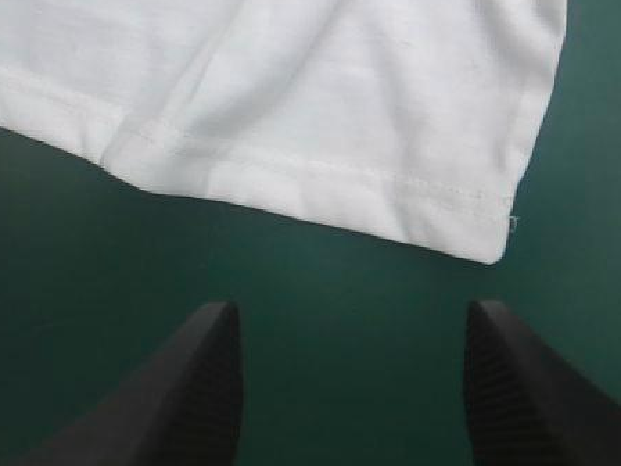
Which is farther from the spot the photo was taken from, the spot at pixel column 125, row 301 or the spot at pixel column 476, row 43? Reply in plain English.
The spot at pixel column 125, row 301, I'd say.
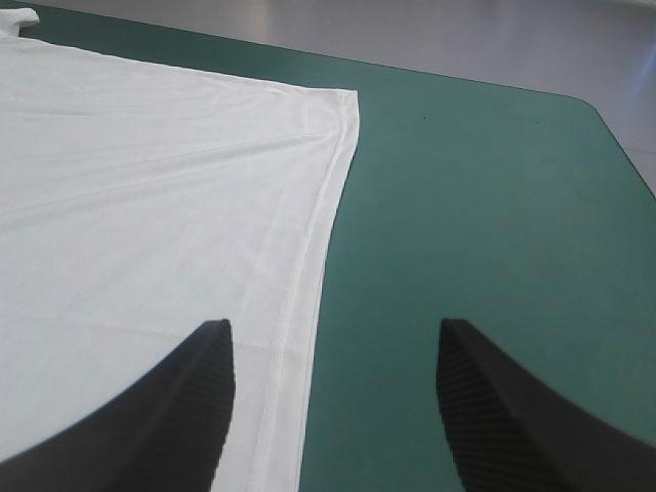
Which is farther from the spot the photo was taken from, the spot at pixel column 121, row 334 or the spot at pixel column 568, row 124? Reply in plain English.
The spot at pixel column 568, row 124, I'd say.
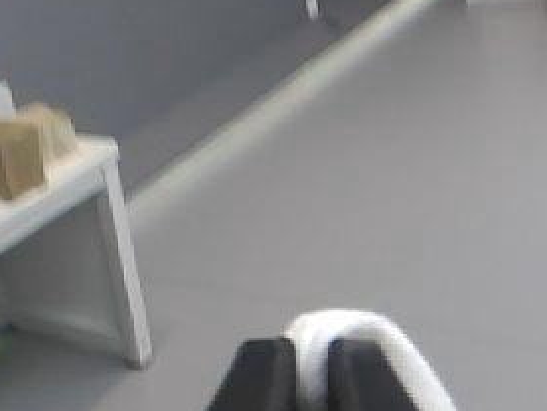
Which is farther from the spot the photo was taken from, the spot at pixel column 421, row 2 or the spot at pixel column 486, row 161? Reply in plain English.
The spot at pixel column 421, row 2, I'd say.
